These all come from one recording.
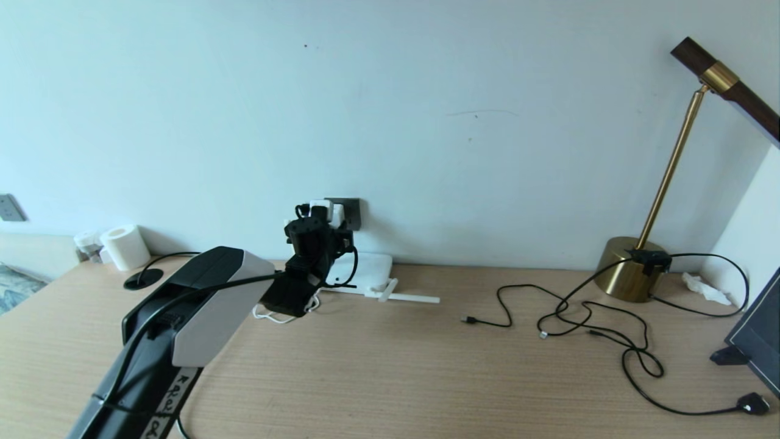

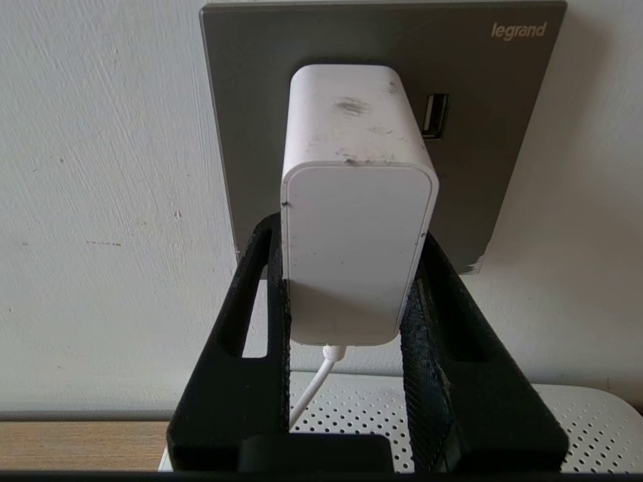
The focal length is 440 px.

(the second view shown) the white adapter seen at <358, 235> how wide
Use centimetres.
3.1 centimetres
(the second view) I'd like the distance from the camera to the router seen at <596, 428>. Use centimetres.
19.5 centimetres
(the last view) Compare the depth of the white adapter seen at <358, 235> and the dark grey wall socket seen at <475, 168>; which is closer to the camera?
the white adapter
